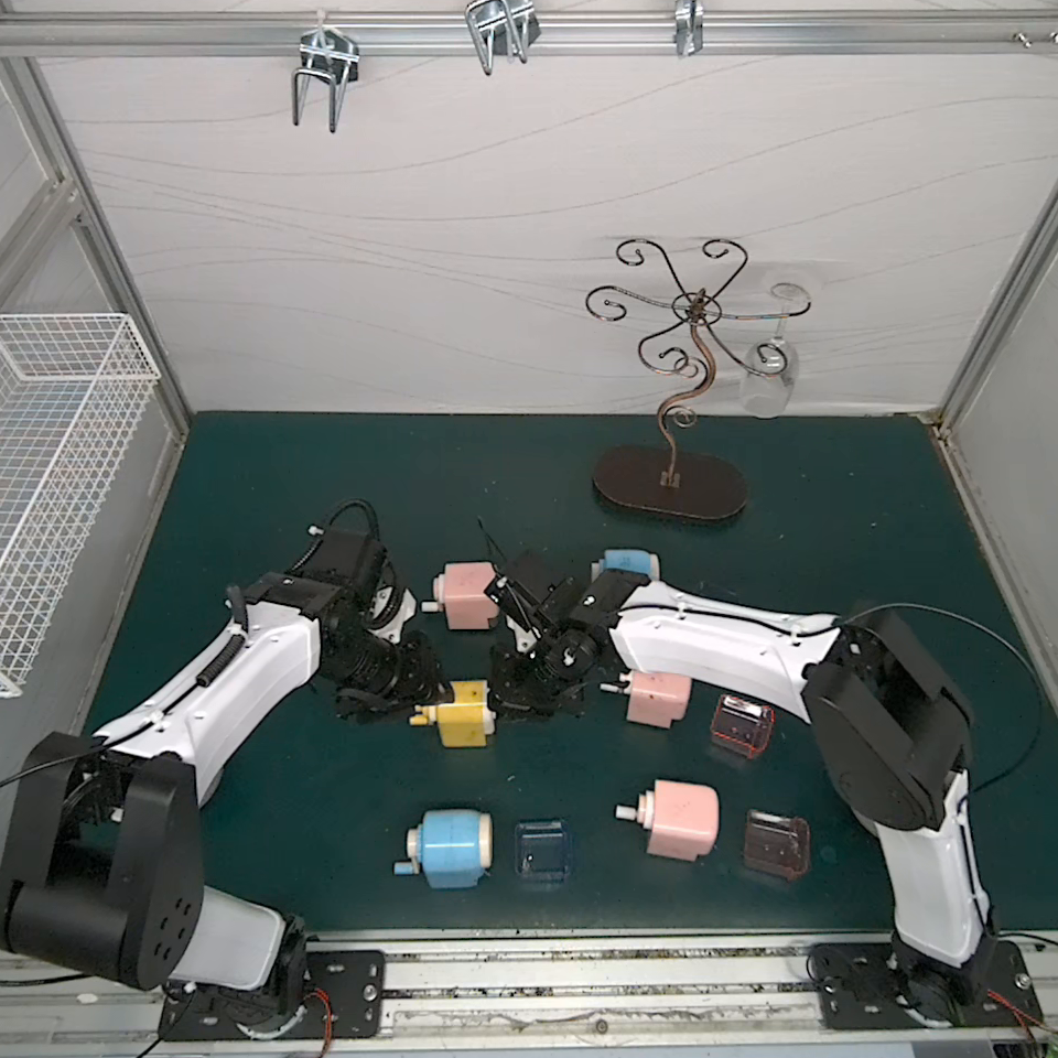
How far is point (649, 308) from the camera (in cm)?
91.2
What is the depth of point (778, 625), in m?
0.57
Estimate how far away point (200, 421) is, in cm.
124.1
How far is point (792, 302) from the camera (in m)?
0.91
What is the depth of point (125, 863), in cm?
42.9
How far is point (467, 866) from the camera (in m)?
0.77
